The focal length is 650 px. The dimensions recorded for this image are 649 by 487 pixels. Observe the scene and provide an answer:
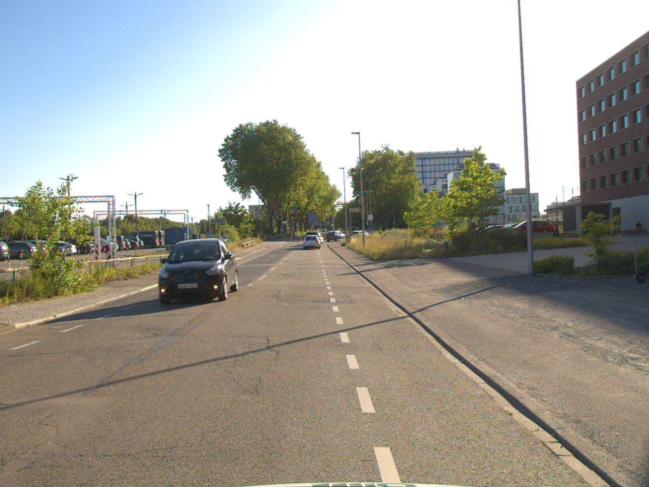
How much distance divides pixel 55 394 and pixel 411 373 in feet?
12.1

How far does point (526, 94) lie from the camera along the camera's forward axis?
2100 centimetres

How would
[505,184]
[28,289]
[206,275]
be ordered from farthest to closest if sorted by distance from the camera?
[505,184] > [28,289] > [206,275]

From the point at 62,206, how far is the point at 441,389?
1863cm

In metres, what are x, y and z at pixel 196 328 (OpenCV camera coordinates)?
(-2.08, 1.32, 10.63)

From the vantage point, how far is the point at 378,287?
60.8 ft

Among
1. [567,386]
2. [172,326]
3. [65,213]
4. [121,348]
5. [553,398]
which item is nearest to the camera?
[553,398]

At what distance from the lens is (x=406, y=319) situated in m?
11.9

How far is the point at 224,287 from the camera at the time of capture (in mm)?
17033

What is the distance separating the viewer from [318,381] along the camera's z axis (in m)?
6.85

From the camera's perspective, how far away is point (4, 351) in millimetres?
9374

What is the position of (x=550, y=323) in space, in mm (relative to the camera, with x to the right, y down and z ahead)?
(3517, 1184, 10180)

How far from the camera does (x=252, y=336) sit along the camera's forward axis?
9891mm

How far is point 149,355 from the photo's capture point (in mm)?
8248

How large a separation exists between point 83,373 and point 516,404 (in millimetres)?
4683

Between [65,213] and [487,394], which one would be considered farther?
[65,213]

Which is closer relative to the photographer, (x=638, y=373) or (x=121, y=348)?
(x=638, y=373)

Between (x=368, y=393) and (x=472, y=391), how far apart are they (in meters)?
1.09

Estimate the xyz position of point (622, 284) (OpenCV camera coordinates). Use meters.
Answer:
(6.84, 0.90, 15.01)

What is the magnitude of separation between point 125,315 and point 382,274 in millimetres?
11180

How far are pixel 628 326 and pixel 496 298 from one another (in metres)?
4.55

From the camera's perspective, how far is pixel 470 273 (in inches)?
821

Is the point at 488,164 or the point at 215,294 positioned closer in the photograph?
the point at 215,294
